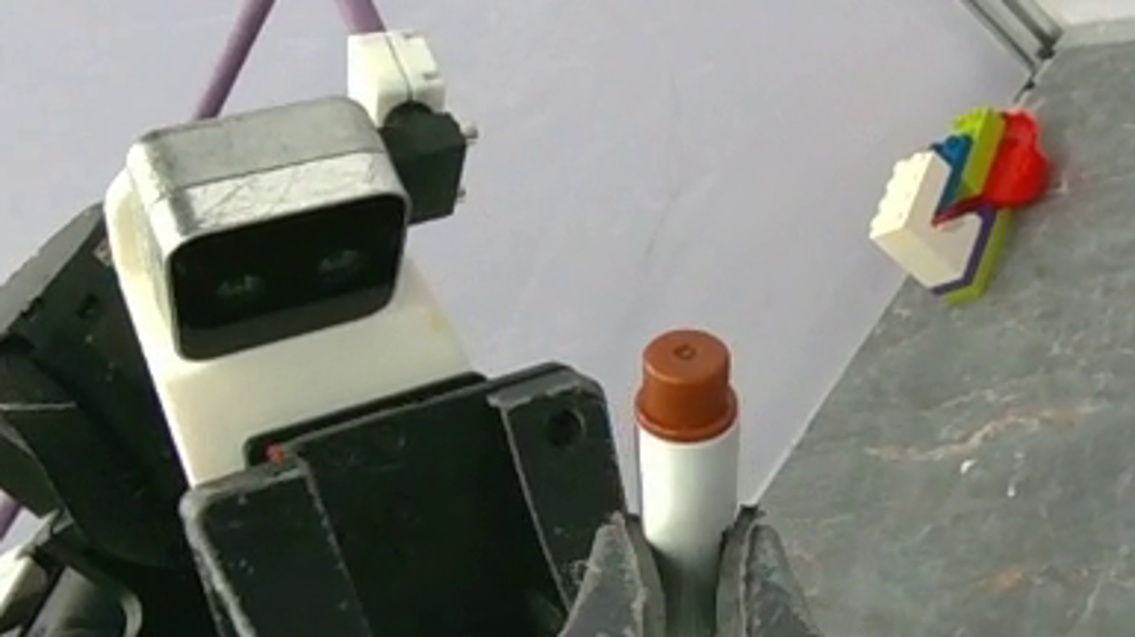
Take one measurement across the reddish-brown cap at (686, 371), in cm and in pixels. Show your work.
Physical size ≈ 1.0 cm
Edges: (686, 331), (686, 440)
Size in pixels = 440 - 331 = 109 px
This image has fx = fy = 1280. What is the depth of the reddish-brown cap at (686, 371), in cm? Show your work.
Distance = focal length · physical size / size in pixels = 1280 · 1.0 / 109 = 11.7 cm
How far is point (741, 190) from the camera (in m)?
0.934
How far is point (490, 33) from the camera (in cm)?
84.8
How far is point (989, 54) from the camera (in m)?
0.986
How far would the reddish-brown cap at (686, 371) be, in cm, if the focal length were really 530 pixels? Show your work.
Distance = focal length · physical size / size in pixels = 530 · 1.0 / 109 = 4.9 cm
